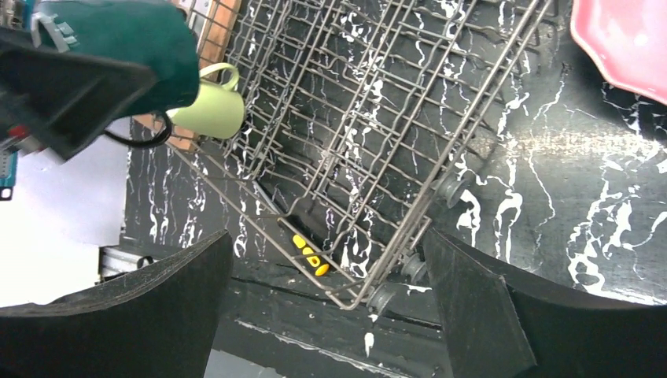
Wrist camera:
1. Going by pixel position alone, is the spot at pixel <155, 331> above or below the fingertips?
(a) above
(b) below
(b) below
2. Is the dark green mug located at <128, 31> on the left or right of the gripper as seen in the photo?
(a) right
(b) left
(b) left
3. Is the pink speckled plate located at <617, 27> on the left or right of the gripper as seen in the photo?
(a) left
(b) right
(b) right
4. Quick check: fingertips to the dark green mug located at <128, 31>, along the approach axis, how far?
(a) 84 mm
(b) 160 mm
(b) 160 mm
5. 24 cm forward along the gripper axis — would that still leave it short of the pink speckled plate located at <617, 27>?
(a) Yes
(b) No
(b) No
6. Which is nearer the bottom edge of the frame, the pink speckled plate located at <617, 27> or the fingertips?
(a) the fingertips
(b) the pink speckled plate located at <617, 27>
(a) the fingertips
